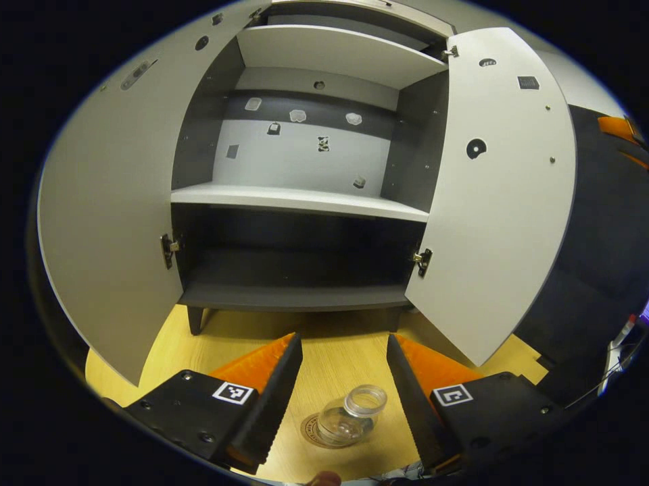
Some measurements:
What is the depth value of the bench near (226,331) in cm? 39.6 cm
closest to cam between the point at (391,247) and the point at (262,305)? The point at (262,305)
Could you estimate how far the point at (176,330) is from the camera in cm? 35.7 cm
